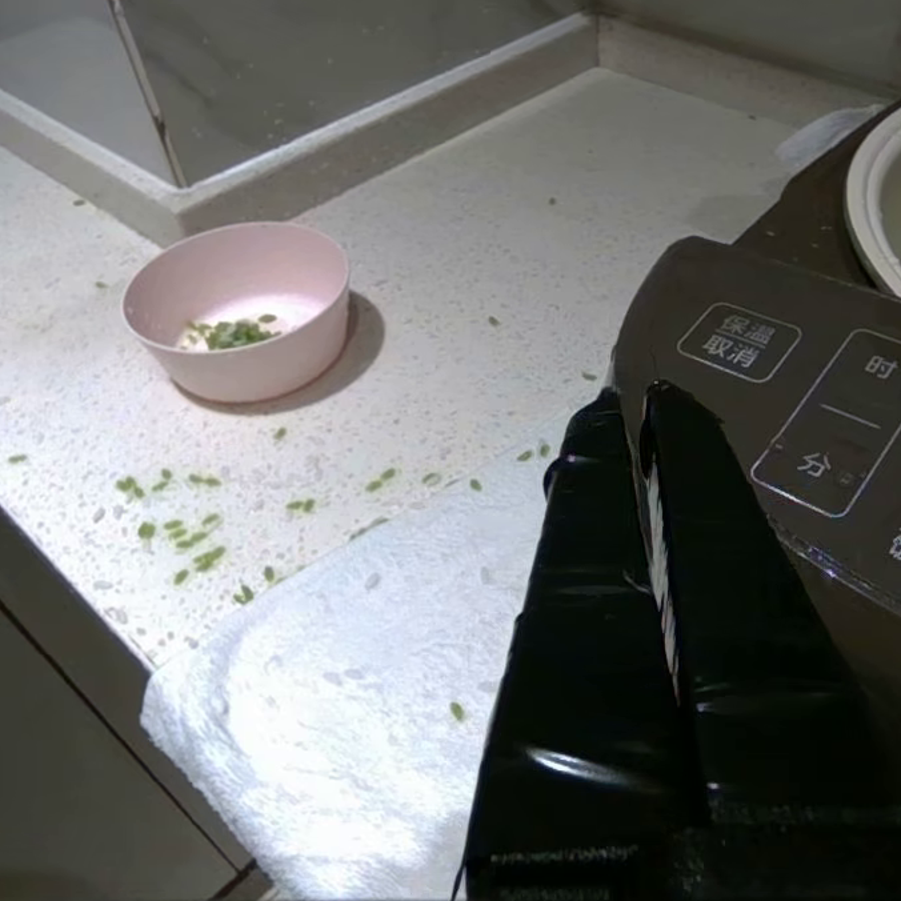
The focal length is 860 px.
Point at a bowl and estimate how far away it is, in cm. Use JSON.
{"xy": [241, 307], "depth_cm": 50.4}
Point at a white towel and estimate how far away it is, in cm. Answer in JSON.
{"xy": [349, 693], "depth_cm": 33.0}
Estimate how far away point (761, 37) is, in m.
0.655
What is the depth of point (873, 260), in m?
0.248
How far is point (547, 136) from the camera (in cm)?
65.9
